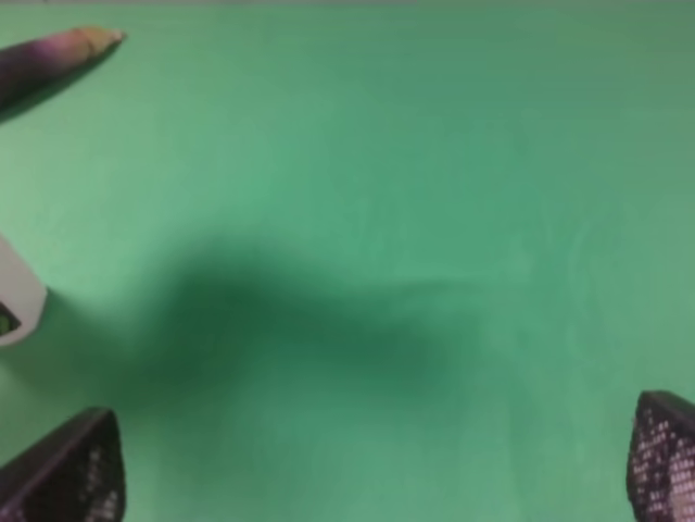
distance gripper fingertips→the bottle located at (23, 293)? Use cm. 35.9
